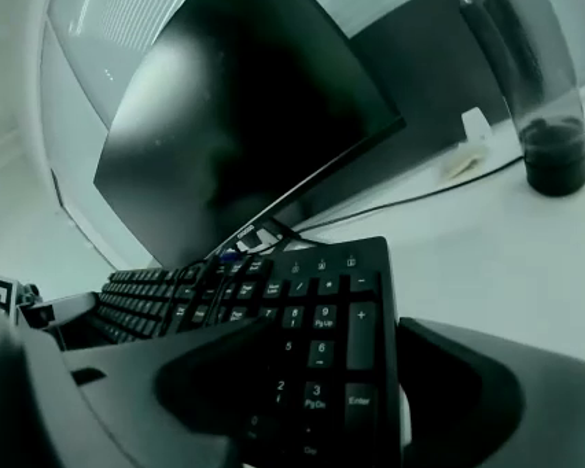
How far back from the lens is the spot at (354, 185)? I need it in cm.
38.7 centimetres.
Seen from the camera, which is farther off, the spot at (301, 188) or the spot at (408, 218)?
The spot at (301, 188).
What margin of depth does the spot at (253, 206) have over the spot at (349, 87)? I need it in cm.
13.0 centimetres.
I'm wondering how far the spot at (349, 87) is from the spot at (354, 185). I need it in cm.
20.4 centimetres.
